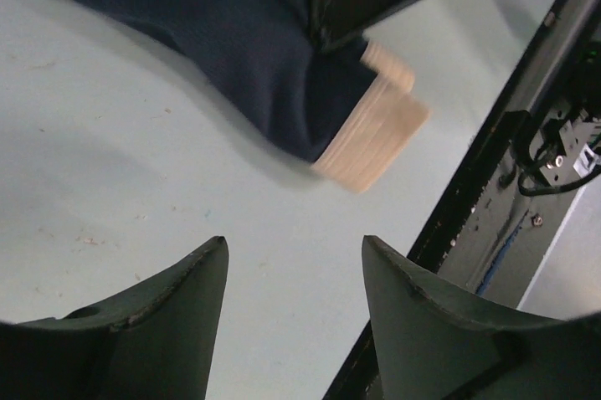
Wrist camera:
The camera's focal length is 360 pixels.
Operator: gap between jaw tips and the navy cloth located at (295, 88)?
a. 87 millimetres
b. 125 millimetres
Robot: a
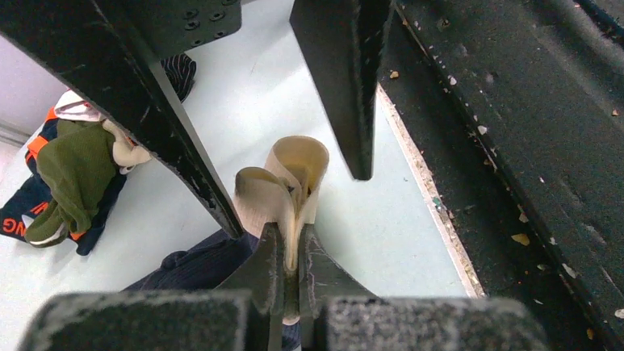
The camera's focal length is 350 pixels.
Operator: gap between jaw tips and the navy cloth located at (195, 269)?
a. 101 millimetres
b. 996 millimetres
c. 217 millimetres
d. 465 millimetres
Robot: a
